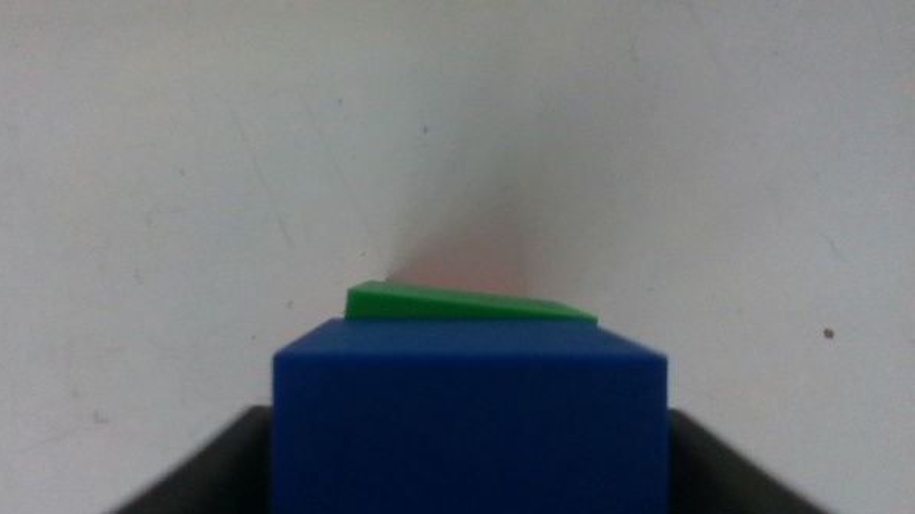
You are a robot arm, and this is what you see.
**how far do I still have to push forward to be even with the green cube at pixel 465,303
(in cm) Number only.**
9.8

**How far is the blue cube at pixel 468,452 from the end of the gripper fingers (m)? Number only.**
0.015

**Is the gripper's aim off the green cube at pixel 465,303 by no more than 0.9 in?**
Yes

